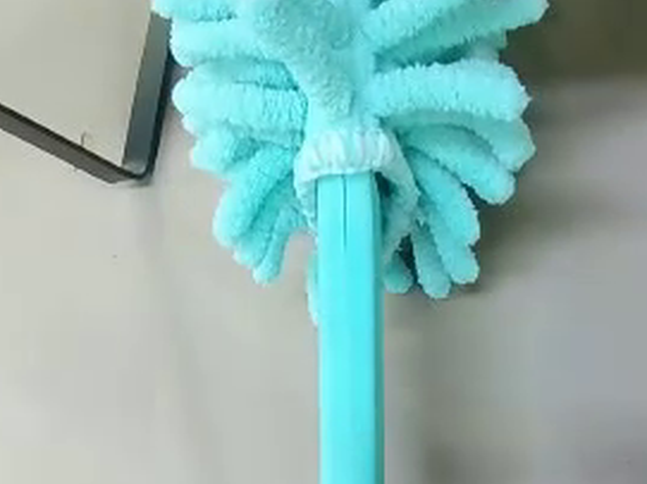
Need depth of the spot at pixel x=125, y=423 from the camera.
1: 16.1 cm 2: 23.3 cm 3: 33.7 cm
2: 23.3 cm
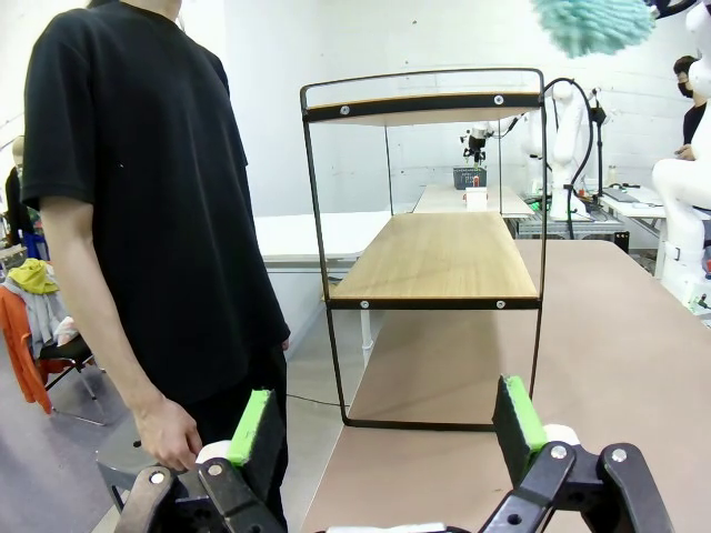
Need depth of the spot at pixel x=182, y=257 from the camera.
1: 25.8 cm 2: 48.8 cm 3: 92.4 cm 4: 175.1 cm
2: 48.8 cm
